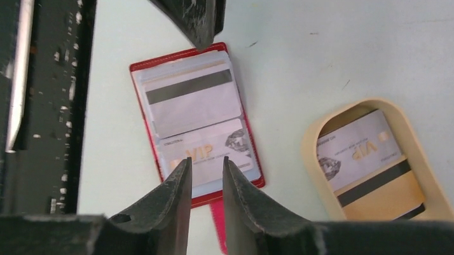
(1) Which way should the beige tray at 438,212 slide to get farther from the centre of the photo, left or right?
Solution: Right
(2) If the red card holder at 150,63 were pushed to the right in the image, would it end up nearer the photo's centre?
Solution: Yes
